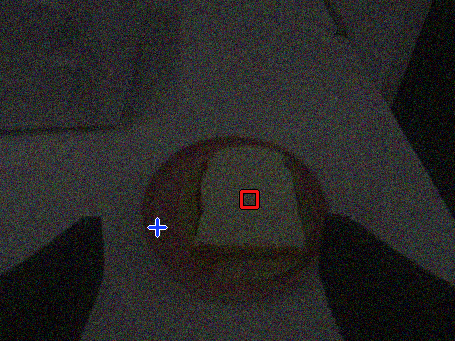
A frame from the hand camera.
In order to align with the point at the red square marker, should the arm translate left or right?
Right.
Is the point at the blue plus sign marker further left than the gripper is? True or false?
True.
